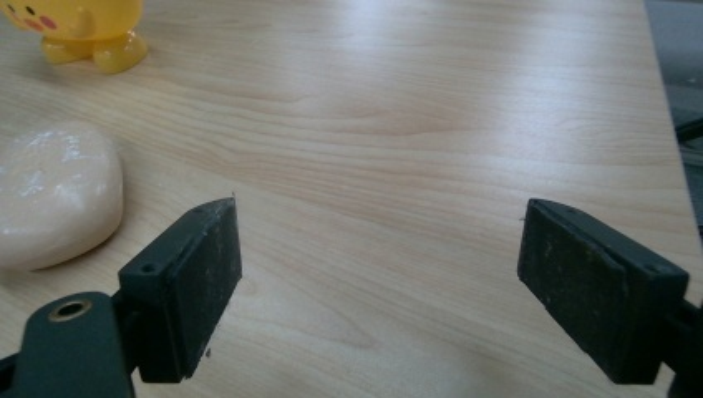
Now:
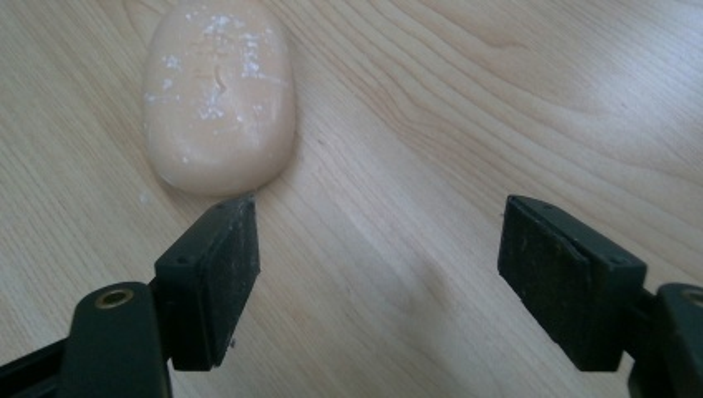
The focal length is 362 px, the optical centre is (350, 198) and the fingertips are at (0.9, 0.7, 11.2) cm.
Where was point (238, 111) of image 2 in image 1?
[58, 182]
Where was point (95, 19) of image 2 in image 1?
out of view
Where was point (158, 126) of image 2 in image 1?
out of view
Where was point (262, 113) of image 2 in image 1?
[82, 179]
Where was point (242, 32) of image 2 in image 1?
[65, 136]
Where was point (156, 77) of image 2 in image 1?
out of view
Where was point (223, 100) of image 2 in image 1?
[43, 179]
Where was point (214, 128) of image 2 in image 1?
[34, 199]
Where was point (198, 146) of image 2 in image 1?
[16, 218]
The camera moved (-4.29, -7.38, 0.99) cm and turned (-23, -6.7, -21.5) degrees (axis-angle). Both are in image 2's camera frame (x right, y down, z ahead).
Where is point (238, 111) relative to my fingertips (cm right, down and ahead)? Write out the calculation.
Same point in image 1: (58, 182)
Lens distortion: small
Corrected for the turn = (58, 182) rotated by (23, 6.7, 21.5) degrees = (136, -76)
Disparity in y = -76 − 111 = -187 px
Pixels from centre = -76 − 198 = -274 px
Depth = (focal length × move down − pixels from centre × move ahead) / disparity = (362 × (-7.38) − (-274) × 0.99) / (-187) = (-2671.56 − (-271.26)) / (-187) = -2400.3 / (-187) = 12.8 cm
Right of the camera = (x − centre x) × depth / focal length = (238 − 350) × 12.8 / 362 = -4.0 cm
Down from the camera = (y − centre y) × depth / focal length = (111 − 198) × 12.8 / 362 = -3.1 cm
Offset = (right, down, depth) − fingertips = (-4.0, -3.1, 12.8) − (0.9, 0.7, 11.2) = (-4.9, -3.8, 1.6) cm
Would closing now pinch that exact spot? no
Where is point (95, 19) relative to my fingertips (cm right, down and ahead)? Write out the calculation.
Same point in image 1: out of view, so can't triangulate
Estimated depth ≈ 17.3 cm
Right of the camera ≈ -12.4 cm
Down from the camera ≈ -8.7 cm
Offset = (right, down, depth) − fingertips = (-12.4, -8.7, 17.3) − (0.9, 0.7, 11.2) = (-13.3, -9.4, 6.1) cm
Would closing now pinch that exact spot? no
